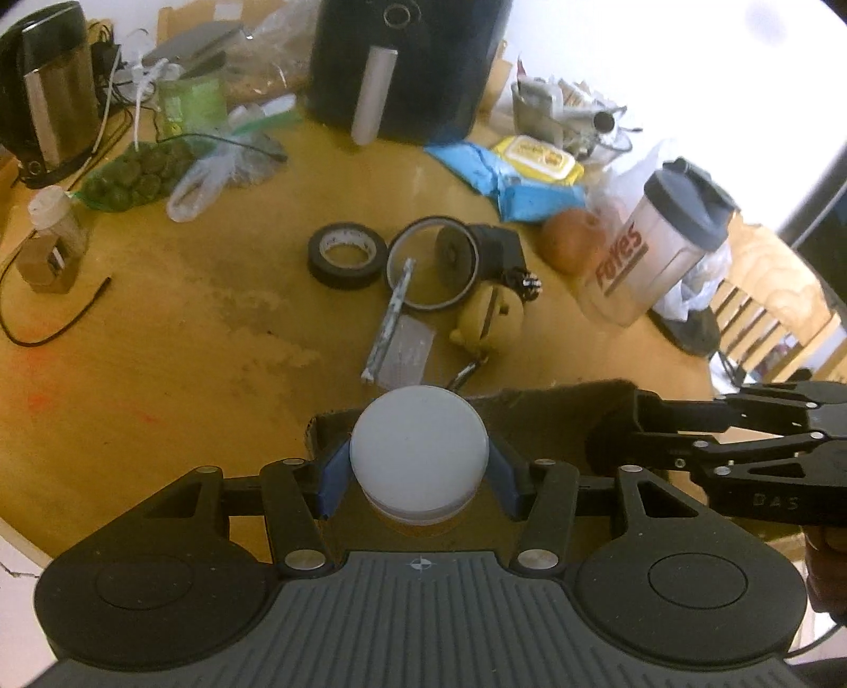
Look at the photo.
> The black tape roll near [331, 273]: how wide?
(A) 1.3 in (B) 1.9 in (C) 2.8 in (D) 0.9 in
C
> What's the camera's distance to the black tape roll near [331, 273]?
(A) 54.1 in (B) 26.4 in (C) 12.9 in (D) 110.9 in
C
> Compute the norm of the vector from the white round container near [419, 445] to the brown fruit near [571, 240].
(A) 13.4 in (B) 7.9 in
A
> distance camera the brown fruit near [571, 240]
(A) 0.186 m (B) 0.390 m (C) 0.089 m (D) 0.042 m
B
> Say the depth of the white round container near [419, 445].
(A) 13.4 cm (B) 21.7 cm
A
